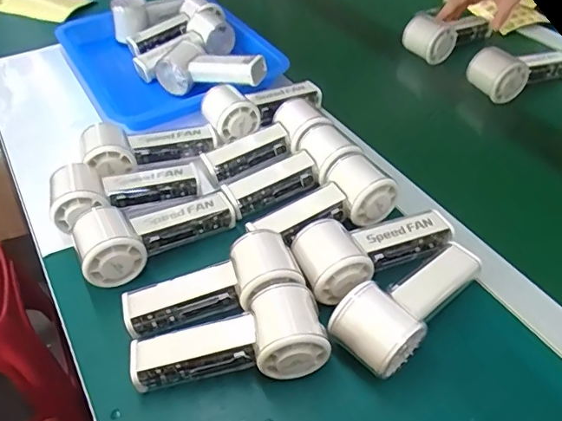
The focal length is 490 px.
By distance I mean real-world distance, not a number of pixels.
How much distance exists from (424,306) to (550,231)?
1.363 feet

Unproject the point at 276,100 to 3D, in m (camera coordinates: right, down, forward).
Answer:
(-0.006, -0.136, 0.607)

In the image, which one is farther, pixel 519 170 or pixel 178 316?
pixel 519 170

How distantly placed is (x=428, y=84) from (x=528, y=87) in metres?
0.14

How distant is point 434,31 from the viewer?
0.70 metres

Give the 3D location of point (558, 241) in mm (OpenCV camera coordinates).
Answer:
(400, 45, 714)

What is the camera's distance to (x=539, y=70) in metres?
0.66

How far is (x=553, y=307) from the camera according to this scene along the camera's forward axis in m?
0.45

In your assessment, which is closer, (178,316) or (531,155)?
(178,316)

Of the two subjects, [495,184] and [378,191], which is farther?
[495,184]

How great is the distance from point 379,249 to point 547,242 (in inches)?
15.75

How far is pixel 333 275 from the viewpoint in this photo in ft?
1.41

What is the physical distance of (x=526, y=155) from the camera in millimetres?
684

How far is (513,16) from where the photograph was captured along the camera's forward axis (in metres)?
0.75

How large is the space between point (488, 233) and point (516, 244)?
0.04 meters

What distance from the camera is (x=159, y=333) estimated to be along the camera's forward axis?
16.12 inches

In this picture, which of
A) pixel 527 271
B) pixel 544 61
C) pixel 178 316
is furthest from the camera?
pixel 527 271

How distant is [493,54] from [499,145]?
4.70 inches

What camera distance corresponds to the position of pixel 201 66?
0.64m

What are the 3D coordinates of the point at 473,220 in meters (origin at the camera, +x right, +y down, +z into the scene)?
(0.278, 0.015, 0.712)

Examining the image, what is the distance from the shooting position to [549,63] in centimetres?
66.2

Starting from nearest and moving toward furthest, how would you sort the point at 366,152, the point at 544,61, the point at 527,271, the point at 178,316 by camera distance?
1. the point at 178,316
2. the point at 366,152
3. the point at 544,61
4. the point at 527,271
